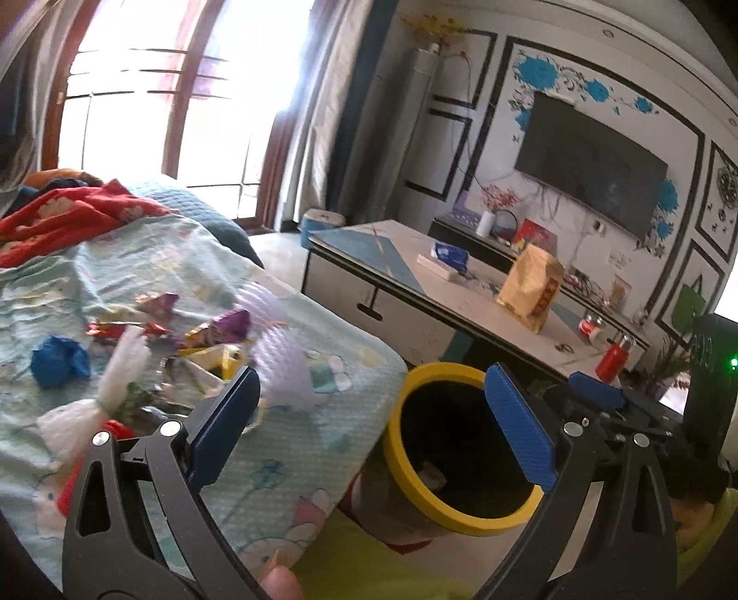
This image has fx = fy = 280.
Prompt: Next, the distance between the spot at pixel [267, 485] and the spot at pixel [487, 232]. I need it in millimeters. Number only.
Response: 2183

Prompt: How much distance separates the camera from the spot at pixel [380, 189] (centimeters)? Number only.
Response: 229.3

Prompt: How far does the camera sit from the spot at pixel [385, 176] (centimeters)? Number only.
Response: 223.9

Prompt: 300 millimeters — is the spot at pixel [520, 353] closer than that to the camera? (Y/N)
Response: N

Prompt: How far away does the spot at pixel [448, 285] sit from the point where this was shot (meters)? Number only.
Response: 0.967

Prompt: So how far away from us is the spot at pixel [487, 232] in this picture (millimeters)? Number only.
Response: 2013

